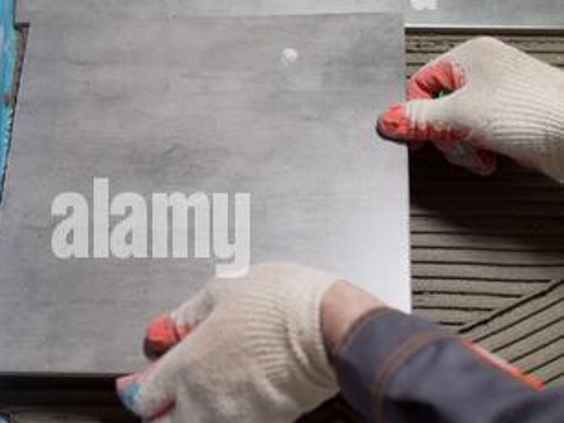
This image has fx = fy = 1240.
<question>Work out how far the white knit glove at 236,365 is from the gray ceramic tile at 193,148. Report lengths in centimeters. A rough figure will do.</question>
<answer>21 cm</answer>
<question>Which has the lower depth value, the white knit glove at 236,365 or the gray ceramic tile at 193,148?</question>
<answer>the white knit glove</answer>
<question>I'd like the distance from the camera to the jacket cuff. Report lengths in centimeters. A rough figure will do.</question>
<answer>75 cm</answer>
